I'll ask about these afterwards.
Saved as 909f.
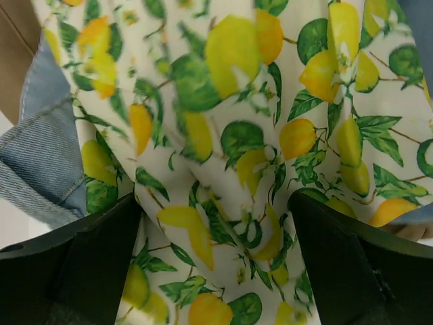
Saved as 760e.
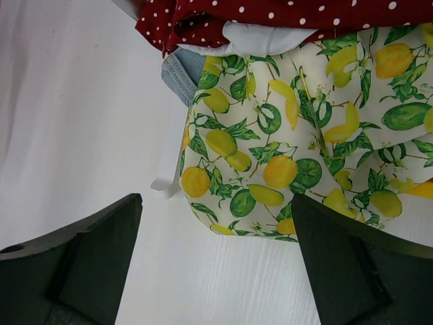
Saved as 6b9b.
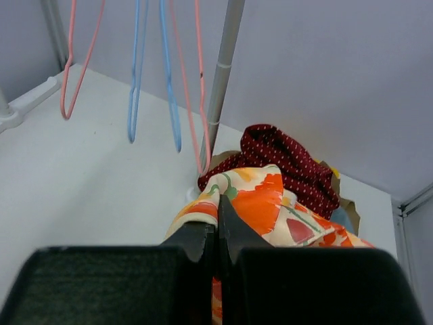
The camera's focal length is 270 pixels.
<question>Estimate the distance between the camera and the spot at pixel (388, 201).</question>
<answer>78.3 centimeters</answer>
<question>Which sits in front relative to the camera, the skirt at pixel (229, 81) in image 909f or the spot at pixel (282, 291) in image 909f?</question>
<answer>The skirt at pixel (229, 81) in image 909f</answer>
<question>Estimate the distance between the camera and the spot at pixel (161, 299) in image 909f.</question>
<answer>12.3 centimeters</answer>
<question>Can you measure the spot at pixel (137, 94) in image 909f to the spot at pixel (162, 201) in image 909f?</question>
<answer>4.5 centimeters</answer>
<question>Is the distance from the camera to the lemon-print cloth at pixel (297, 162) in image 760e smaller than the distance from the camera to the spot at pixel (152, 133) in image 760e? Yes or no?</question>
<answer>Yes</answer>
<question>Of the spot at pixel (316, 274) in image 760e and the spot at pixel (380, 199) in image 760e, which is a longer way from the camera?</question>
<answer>The spot at pixel (380, 199) in image 760e</answer>
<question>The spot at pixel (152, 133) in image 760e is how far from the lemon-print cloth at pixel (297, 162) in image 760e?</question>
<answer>25.8 centimeters</answer>
